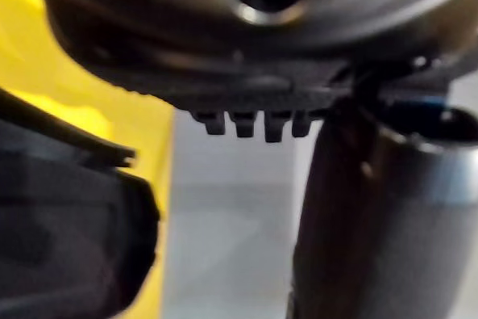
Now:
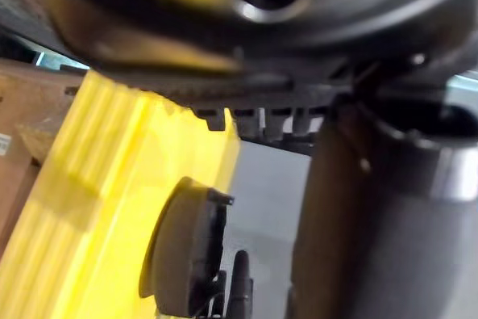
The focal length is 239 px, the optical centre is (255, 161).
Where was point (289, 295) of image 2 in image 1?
on the gripper
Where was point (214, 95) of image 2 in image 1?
on the gripper
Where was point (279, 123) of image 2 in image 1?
on the gripper
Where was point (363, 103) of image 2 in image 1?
on the gripper
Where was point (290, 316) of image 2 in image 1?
on the gripper
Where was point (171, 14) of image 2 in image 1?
on the gripper
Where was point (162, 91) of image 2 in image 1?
on the gripper
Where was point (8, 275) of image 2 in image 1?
out of view
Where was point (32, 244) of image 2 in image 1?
out of view
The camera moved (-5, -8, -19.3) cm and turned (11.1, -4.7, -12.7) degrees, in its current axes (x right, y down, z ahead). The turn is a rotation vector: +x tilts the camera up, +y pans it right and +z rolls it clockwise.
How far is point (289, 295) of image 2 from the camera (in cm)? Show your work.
Same point in image 1: it moves with the camera, so can't triangulate
Depth by eye: about 8.1 cm
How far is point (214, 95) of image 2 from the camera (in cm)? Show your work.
Same point in image 1: it moves with the camera, so can't triangulate
Depth by eye: about 6.4 cm
